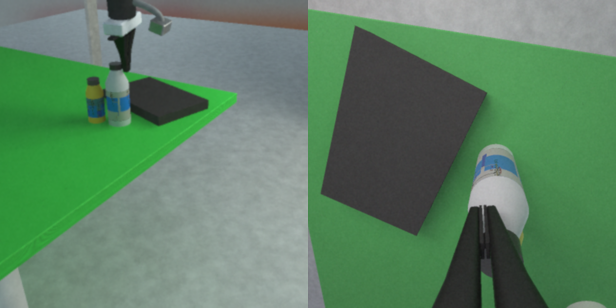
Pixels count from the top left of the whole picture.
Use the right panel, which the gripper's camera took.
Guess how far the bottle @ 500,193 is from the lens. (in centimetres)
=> Approximately 13.7 cm
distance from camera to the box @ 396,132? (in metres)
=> Approximately 0.227 m
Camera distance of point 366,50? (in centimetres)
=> Approximately 19.0 cm
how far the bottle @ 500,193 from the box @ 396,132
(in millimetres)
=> Approximately 161 mm
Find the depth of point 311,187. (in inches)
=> Approximately 13.0 in
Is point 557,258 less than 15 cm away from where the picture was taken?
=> No
